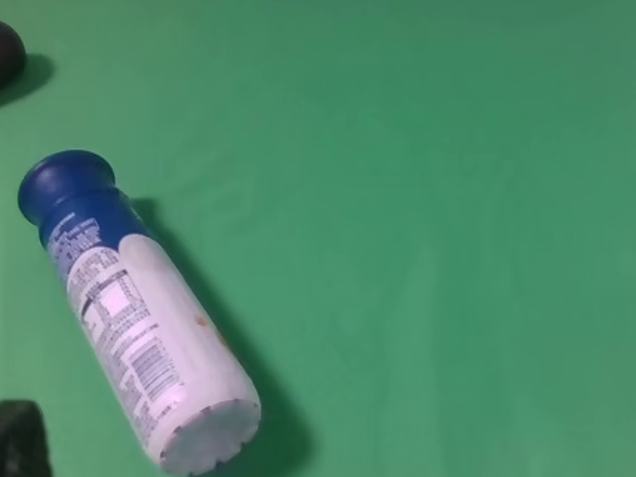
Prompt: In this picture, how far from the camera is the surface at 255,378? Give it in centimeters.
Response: 41.8

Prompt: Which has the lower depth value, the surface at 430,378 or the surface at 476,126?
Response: surface at 430,378

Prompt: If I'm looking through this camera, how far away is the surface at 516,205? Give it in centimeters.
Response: 46.2

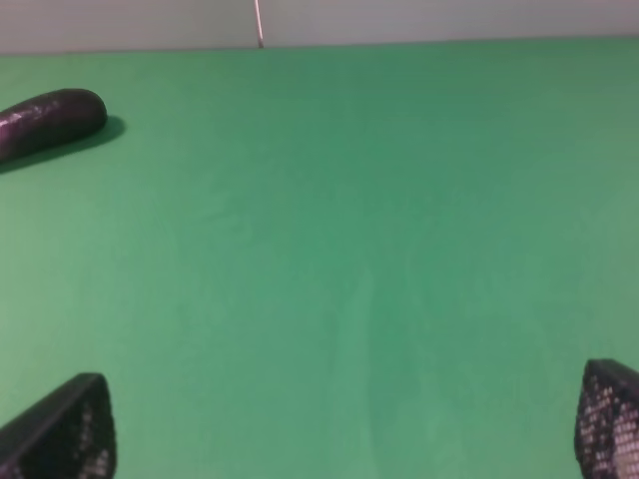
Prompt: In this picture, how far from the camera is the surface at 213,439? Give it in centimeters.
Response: 37.2

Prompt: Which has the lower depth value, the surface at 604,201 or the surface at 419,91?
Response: surface at 604,201

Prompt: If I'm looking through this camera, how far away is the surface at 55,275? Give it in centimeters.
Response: 46.1

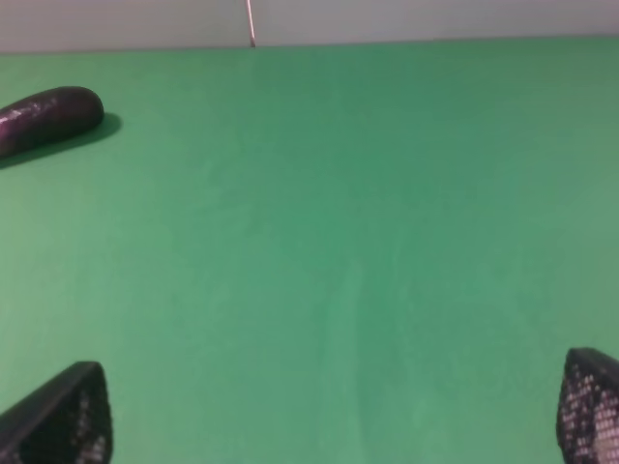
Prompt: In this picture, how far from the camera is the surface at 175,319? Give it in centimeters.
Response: 42.6

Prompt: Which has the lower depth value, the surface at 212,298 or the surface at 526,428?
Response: surface at 526,428

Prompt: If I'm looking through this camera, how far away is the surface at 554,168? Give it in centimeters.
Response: 51.7

